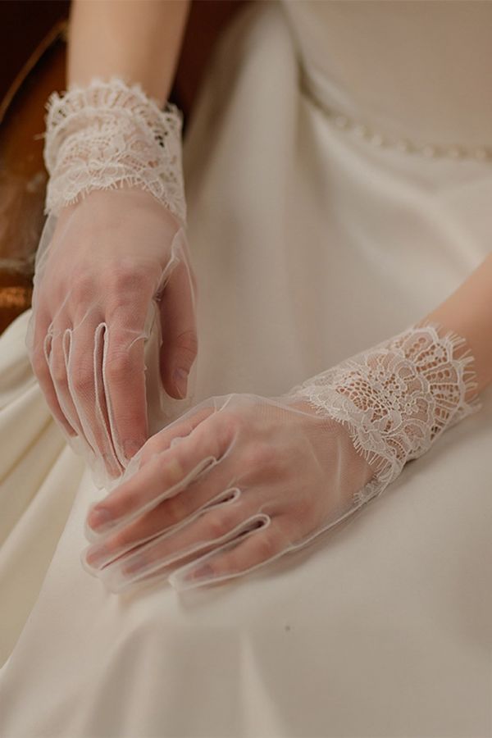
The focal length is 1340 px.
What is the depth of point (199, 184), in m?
0.83
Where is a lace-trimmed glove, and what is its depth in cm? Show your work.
Location: (111, 274)
Edge pixels: (111, 484), (115, 77)
Size in the image = √((115 − 111)² + (484 − 77)²) = 407 px
Actual size ≈ 21.5 cm
Depth = focal length × actual size / size in the image = 1340 × 21.5 / 407 = 70.8 cm
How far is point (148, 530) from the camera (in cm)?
60.4
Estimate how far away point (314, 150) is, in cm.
84.6
